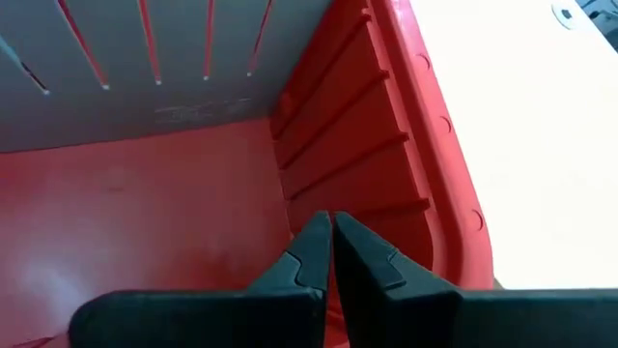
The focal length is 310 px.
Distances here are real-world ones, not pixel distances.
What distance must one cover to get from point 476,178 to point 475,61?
208 mm

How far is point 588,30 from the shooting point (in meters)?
0.69

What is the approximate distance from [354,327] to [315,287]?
0.03 metres

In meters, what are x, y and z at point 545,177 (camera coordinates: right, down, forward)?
(0.373, 0.008, 0.478)

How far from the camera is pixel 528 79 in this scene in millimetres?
545

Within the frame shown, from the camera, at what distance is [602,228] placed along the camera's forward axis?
0.49 m

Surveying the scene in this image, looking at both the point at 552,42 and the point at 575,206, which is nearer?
the point at 575,206

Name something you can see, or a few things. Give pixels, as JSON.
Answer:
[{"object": "ribbed inner wall", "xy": [357, 145]}]

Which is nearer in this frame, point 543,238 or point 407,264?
point 407,264

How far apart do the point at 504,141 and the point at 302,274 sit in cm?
51.0

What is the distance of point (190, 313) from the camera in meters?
0.04

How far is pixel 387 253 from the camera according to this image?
7.3cm

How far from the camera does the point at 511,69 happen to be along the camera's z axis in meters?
0.54

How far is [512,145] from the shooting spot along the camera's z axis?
473 mm

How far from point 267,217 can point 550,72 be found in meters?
0.62

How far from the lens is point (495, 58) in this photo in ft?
1.73

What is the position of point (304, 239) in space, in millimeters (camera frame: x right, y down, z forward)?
(0, 17, 81)

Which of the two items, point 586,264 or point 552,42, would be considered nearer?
point 586,264
